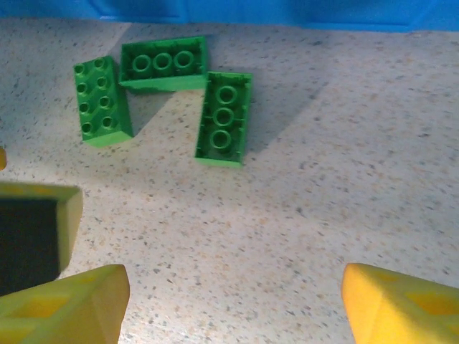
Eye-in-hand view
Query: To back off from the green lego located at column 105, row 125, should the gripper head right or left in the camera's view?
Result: right
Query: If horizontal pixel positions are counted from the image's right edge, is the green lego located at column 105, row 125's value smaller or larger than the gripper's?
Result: larger
